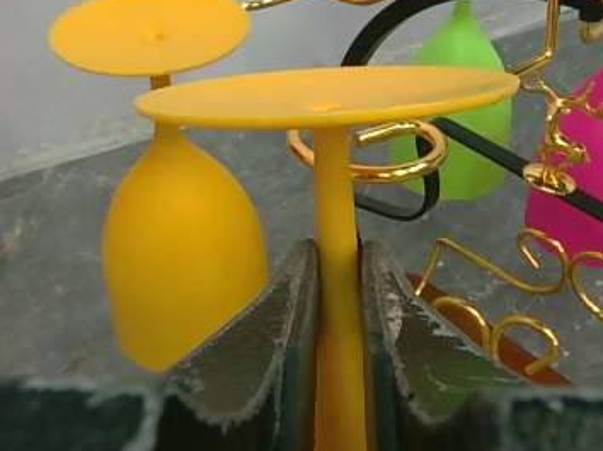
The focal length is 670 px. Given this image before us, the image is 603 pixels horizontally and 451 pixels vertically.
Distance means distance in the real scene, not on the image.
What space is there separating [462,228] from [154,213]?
0.319 meters

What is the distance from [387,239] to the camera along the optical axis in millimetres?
536

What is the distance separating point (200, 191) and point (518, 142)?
419 millimetres

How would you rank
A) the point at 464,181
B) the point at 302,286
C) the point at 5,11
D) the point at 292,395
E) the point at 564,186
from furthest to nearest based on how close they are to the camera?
the point at 5,11, the point at 464,181, the point at 564,186, the point at 302,286, the point at 292,395

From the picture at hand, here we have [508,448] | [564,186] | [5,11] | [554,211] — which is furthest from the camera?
[5,11]

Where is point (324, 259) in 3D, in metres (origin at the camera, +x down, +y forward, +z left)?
(0.006, 0.131, -0.005)

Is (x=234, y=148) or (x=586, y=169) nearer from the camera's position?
(x=586, y=169)

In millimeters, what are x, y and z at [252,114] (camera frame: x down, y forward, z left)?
(-20, 122, 9)

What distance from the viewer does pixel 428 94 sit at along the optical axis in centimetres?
12.7

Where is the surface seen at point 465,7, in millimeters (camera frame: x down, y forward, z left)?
(-132, 388, -100)

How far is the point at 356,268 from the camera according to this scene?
135 millimetres

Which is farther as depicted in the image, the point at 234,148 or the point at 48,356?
the point at 234,148

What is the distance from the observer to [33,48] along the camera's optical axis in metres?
0.541

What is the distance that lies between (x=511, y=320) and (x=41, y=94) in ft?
1.377

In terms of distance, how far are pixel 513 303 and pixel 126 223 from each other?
305 millimetres

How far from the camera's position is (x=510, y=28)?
0.790 metres

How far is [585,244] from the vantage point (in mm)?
373

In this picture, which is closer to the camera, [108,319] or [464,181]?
[464,181]

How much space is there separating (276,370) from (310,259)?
49 millimetres

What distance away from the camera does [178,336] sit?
0.320 m

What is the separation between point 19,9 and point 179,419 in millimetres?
551

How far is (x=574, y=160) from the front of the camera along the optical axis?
265 millimetres

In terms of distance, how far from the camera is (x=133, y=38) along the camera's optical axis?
25.4 centimetres
